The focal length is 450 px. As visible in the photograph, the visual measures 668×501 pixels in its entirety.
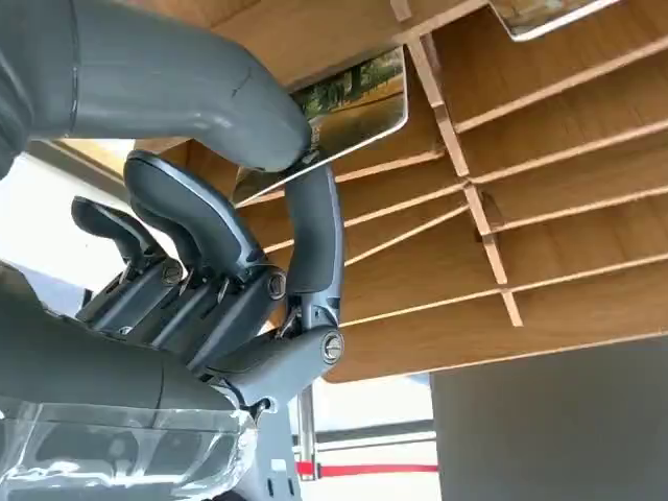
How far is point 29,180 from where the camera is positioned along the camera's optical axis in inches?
9.38

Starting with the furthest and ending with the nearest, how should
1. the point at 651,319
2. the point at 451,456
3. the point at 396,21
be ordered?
the point at 451,456 → the point at 651,319 → the point at 396,21

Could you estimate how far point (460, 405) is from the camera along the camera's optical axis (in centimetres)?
26.1

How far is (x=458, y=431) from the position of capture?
25.7 centimetres

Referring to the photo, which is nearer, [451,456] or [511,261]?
[511,261]

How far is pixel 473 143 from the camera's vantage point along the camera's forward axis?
153 mm

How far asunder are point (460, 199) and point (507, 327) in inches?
2.67

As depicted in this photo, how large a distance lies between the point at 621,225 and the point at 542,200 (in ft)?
0.114

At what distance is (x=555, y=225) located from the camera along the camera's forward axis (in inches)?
6.93

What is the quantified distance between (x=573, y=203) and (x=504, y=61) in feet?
0.168

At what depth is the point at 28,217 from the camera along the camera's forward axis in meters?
0.265

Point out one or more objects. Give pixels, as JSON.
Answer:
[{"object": "card", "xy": [351, 110]}]

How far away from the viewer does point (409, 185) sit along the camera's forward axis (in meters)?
0.158

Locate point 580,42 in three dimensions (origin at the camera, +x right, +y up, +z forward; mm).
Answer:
(68, 58, 130)

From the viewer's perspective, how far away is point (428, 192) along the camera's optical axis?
0.506 feet

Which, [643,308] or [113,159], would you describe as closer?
[643,308]

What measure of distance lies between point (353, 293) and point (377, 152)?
0.073 meters

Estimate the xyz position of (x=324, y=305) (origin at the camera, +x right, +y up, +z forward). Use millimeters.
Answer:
(-3, -15, 127)
